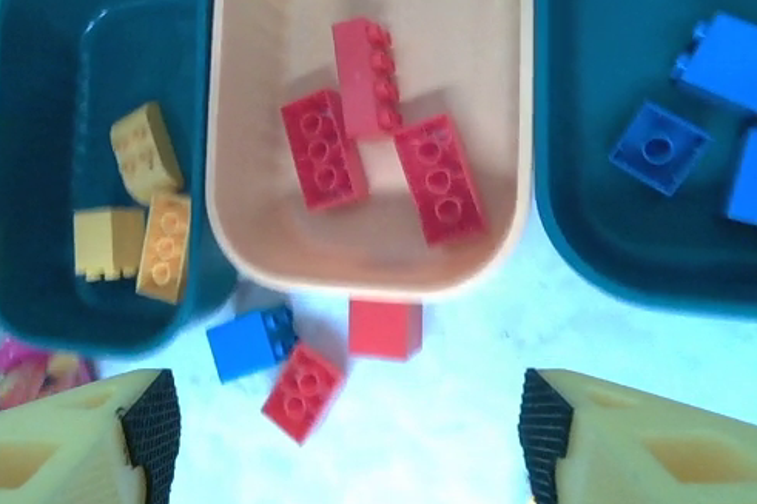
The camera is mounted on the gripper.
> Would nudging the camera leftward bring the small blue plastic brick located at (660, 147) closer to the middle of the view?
No.
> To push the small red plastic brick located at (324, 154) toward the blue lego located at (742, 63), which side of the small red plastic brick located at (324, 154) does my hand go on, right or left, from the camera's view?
Left.
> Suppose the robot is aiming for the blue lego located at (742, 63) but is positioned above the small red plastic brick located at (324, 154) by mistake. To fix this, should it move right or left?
Right.
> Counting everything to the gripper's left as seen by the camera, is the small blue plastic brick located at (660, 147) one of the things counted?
No.
